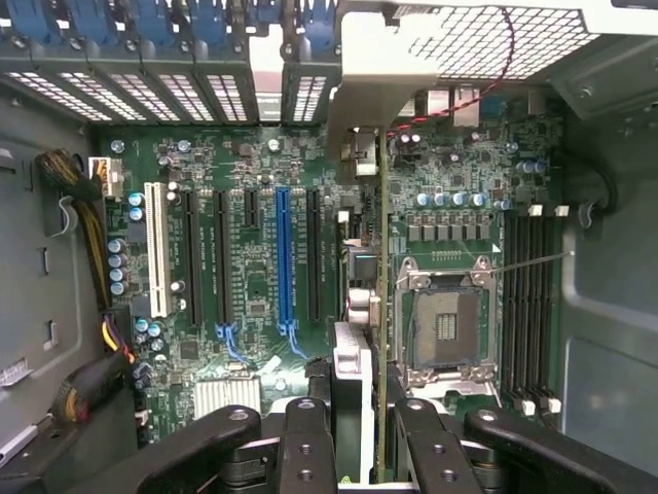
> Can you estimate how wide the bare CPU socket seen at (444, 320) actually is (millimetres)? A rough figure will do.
47 mm
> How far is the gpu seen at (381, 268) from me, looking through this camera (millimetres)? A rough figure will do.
132 mm
